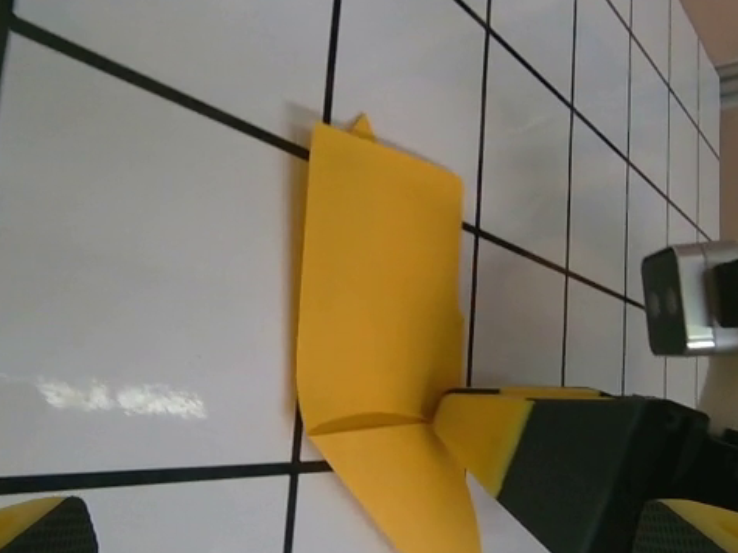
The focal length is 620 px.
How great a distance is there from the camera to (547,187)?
1.118 feet

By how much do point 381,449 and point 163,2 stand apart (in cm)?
15.5

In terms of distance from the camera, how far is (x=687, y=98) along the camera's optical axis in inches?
23.07

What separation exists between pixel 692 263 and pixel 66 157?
0.20 meters

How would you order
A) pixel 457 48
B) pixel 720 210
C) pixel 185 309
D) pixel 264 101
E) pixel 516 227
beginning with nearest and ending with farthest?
pixel 185 309, pixel 264 101, pixel 457 48, pixel 516 227, pixel 720 210

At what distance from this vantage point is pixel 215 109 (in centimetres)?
17.5

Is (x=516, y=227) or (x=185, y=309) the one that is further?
(x=516, y=227)

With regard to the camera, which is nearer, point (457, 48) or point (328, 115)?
point (328, 115)

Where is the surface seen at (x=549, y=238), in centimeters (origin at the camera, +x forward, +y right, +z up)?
(33.9, 9.9, 2.1)

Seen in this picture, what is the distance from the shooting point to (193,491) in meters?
0.16

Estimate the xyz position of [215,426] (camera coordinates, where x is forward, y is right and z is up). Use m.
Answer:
(0.168, -0.043, -0.042)

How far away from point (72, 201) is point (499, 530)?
0.772 ft

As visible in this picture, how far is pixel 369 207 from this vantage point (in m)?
0.22

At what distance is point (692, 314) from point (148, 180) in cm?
18.4

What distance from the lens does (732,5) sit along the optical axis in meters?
0.63

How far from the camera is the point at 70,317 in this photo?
14.0 centimetres

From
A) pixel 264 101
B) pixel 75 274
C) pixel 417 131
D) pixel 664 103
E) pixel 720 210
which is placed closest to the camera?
pixel 75 274

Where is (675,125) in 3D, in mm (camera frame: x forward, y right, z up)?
(549, 269, 133)

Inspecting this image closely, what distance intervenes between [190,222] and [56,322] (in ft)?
0.15

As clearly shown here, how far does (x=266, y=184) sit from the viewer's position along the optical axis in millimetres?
188

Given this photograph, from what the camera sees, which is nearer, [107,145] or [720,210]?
[107,145]

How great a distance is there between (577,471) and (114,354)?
0.14 metres

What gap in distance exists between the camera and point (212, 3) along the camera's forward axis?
17.6cm
